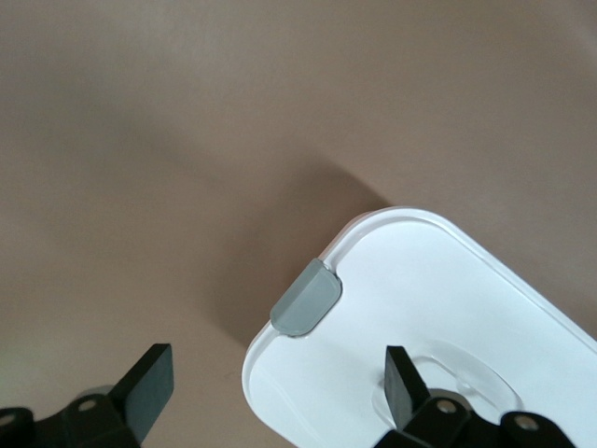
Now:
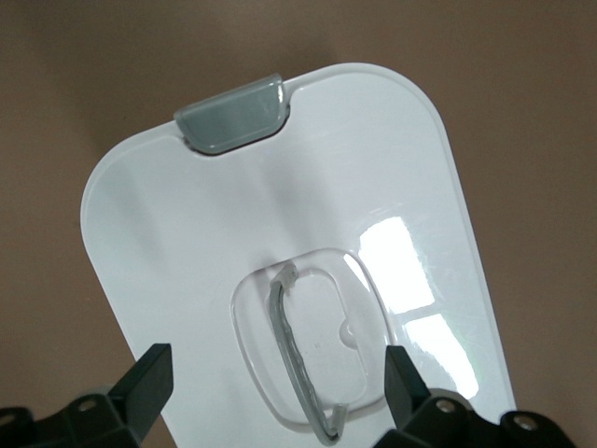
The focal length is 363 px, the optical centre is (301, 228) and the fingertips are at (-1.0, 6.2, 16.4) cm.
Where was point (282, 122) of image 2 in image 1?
[339, 288]
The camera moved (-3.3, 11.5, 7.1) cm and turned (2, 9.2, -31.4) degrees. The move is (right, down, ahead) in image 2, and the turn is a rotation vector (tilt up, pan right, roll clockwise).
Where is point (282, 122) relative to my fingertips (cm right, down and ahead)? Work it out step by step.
Match in image 1: (339, 288)
Lens distortion: small
Without the rotation = (339, 288) rotated by (-2, -9.2, 31.4) degrees = (243, 296)
Disparity in y = 296 - 122 = 174 px
Pixels from centre = 296 - 228 = 68 px
Depth = (focal length * move down - pixels from centre * move ahead) / disparity = (363 * 11.5 - 68 * 7.1) / 174 = (4174.5 - 482.8) / 174 = 3691.7 / 174 = 21.2 cm
Right of the camera = (x - centre x) * depth / focal length = (282 - 301) * 21.2 / 363 = -1.1 cm
Down from the camera = (y - centre y) * depth / focal length = (122 - 228) * 21.2 / 363 = -6.2 cm
From the fingertips = (right, down, depth) - fingertips = (-1.1, -6.2, 21.2) - (-1.0, 6.2, 16.4) = (-0.1, -12.4, 4.8) cm
Between the fingers? no
